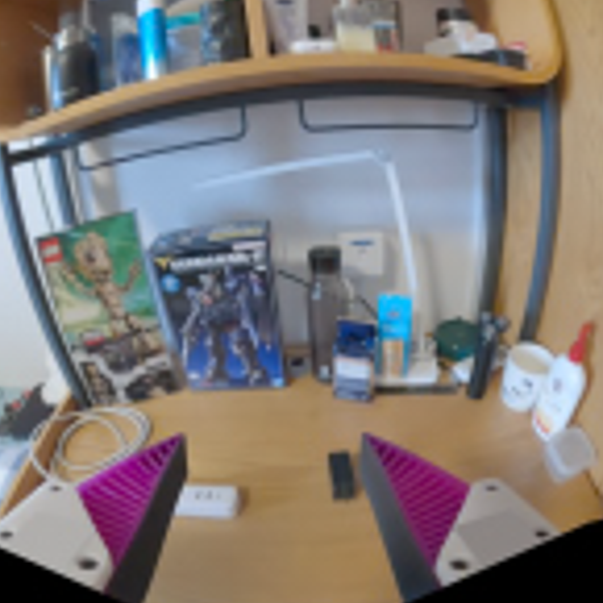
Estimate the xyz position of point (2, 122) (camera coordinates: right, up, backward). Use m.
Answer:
(-0.442, 0.273, -0.349)

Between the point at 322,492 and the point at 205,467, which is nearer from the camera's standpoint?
the point at 322,492

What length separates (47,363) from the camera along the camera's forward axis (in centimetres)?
79.6

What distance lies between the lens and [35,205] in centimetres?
65.7

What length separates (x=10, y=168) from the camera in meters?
0.421

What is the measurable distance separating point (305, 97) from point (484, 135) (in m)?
0.383

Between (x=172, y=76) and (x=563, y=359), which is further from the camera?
(x=563, y=359)

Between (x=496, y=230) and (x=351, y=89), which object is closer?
(x=351, y=89)

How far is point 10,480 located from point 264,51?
0.822m

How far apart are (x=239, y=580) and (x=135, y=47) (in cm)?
70.2

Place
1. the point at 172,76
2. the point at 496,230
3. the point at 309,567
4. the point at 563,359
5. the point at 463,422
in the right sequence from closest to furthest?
the point at 172,76, the point at 309,567, the point at 563,359, the point at 463,422, the point at 496,230

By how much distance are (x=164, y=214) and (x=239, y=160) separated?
0.626 feet

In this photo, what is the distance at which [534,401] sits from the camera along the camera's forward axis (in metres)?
0.520

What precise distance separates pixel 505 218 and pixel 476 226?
0.242 feet

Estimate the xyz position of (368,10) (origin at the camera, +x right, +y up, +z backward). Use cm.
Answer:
(9.2, 35.2, -32.8)

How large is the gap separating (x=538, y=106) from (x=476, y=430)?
0.535m

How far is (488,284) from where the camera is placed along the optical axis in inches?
28.72

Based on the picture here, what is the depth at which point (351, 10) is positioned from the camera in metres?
0.327

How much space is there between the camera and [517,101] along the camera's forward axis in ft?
1.490

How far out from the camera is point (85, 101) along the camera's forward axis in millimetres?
332

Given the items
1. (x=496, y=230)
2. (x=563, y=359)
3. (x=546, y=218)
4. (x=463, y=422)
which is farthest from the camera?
(x=496, y=230)

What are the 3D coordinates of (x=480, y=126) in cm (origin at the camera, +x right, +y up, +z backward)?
(36.9, 34.7, -60.5)

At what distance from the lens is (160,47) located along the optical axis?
1.108 feet
